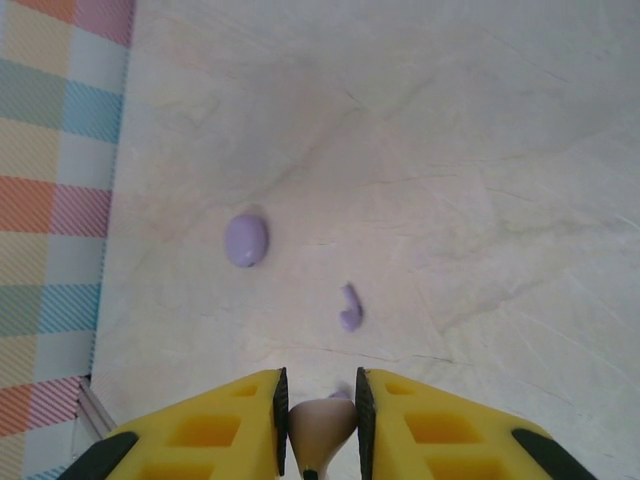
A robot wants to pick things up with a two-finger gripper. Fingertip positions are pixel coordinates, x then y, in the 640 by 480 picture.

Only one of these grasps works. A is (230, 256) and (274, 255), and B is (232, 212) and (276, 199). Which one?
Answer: A

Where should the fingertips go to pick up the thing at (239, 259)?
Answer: [[248, 279], [254, 204]]

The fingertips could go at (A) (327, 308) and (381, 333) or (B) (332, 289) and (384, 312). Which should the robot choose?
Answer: A

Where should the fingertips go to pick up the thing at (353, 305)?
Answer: [[328, 308], [381, 328]]

